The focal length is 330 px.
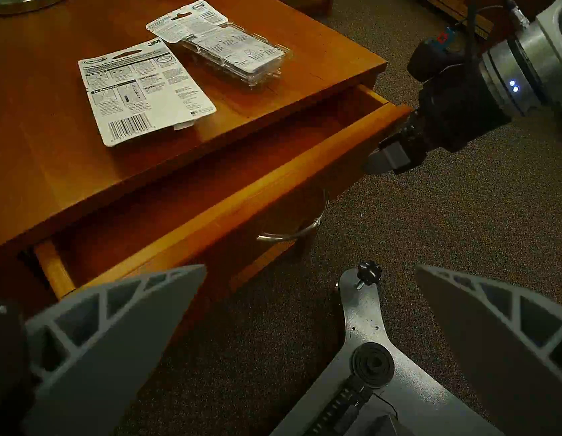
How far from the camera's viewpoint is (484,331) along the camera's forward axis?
0.071m

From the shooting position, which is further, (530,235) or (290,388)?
(530,235)

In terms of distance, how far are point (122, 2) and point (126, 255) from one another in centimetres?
41.6

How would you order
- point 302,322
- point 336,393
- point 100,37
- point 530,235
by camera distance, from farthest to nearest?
1. point 530,235
2. point 302,322
3. point 336,393
4. point 100,37

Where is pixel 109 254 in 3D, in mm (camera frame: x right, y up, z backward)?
(-177, -39, -335)

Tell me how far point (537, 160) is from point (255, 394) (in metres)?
1.643

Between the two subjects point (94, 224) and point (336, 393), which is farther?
point (336, 393)

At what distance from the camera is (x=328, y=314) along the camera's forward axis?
86.3 centimetres

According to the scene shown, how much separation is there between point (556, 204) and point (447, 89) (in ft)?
4.681

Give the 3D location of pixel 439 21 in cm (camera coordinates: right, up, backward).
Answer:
(135.8, 167.9, -242.2)

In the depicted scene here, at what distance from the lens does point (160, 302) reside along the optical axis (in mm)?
90

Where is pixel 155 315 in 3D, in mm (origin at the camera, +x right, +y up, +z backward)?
(-34, -26, -88)

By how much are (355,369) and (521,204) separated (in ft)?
3.478

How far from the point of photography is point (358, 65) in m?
0.444

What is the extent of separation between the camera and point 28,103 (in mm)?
302

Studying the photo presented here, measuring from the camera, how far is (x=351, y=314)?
30.38 inches

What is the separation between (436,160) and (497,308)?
1.391 meters

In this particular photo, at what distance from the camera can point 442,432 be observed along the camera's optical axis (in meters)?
0.628

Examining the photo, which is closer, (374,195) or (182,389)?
(182,389)

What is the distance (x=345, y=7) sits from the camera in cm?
221.8

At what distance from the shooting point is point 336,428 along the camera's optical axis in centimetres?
56.0

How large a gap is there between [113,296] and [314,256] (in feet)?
2.925

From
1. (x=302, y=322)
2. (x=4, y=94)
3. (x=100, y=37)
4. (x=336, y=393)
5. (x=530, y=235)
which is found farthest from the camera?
(x=530, y=235)
